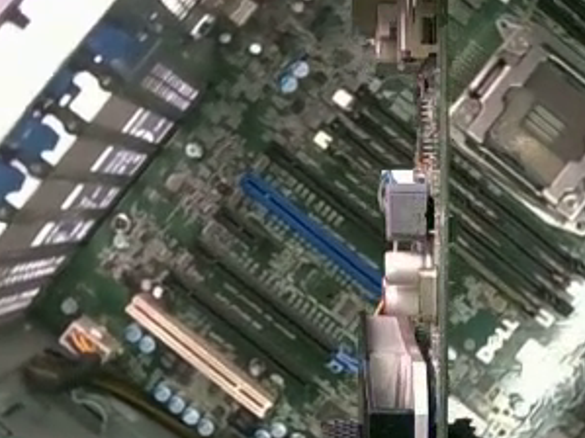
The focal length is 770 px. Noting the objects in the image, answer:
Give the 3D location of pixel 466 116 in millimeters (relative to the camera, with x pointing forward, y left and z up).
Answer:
(380, -88, 52)

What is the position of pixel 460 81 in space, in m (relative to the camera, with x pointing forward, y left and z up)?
(0.382, -0.085, 0.070)

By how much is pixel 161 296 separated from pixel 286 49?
138mm

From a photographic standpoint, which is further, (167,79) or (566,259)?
(566,259)

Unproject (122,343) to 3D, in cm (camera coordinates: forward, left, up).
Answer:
(39.8, 8.5, -6.2)

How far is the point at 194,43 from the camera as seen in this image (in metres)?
0.368

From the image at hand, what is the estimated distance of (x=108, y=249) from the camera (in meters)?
0.399

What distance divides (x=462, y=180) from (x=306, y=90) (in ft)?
0.298

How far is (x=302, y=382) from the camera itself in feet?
1.265

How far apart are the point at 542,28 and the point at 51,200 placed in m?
0.247

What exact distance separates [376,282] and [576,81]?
0.143 metres

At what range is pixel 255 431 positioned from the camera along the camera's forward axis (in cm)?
38.9

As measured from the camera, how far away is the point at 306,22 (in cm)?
38.8

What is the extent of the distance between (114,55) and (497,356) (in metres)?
0.235

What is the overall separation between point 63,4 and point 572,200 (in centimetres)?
25.5

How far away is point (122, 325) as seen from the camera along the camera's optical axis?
0.398m

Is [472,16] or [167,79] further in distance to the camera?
[472,16]

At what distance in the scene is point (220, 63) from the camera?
393mm

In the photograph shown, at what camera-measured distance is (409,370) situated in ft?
0.455

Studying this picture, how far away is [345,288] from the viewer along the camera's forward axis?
38.9cm
